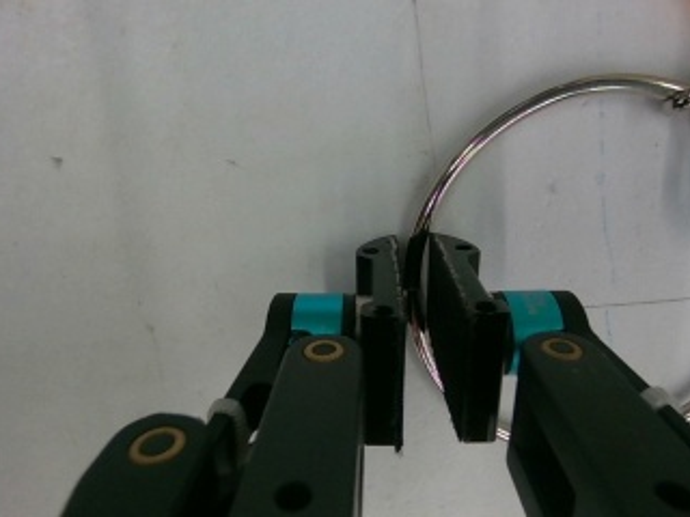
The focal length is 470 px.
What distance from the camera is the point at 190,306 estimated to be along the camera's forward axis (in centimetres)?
11.0

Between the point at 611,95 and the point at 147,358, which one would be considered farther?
the point at 147,358

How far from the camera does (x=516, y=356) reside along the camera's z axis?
7.1 centimetres

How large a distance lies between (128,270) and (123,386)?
1.18 inches

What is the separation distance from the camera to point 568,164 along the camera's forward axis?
3.83 inches

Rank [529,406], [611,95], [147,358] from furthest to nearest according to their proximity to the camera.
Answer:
[147,358], [611,95], [529,406]

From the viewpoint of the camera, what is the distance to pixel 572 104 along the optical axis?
94mm

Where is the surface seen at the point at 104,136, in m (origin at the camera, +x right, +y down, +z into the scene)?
(-0.051, -0.026, 0.101)

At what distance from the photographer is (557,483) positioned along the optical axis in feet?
0.194

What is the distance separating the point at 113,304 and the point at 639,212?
0.394ft

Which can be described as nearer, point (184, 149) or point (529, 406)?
point (529, 406)

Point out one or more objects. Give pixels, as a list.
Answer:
- metal key ring (606, 82)

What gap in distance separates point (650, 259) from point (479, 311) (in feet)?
0.190

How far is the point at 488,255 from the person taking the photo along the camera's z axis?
0.339 feet

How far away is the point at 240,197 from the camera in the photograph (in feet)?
0.337

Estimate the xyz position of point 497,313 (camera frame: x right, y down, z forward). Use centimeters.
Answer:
(2.2, 0.8, 6.7)

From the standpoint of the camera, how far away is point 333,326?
0.240 ft

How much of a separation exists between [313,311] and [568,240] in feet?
0.203
